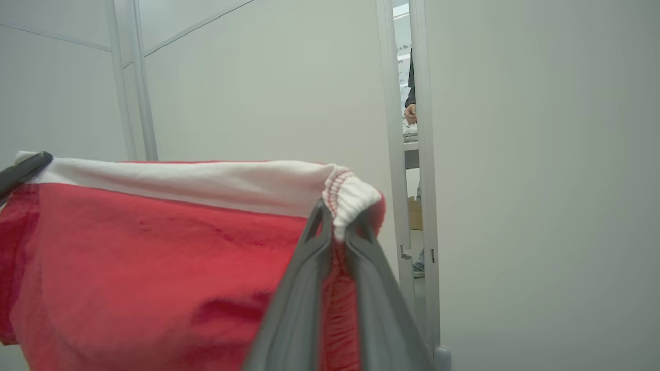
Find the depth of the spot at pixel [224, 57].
81.1 cm

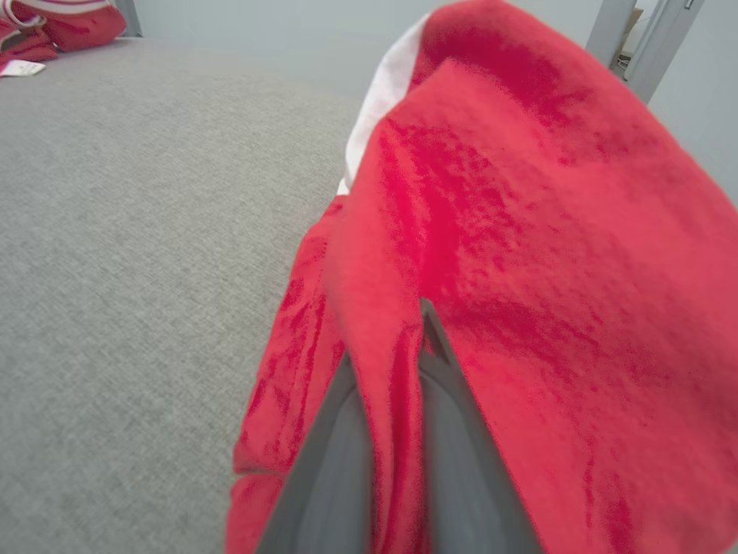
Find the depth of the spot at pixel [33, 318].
15.4 cm

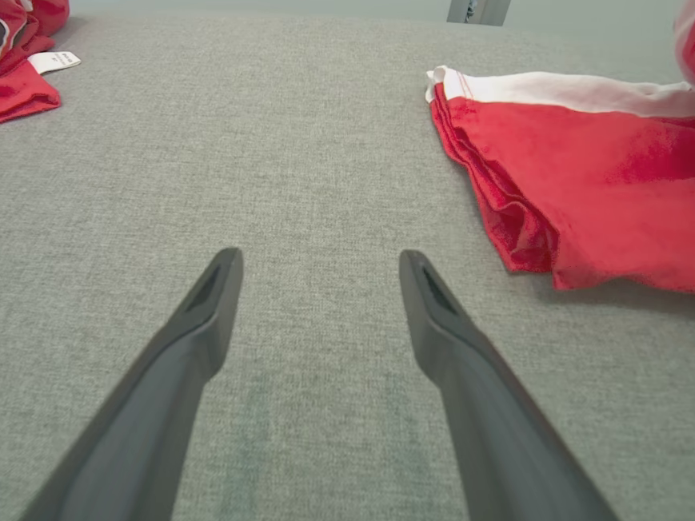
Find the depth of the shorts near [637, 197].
18.8 cm

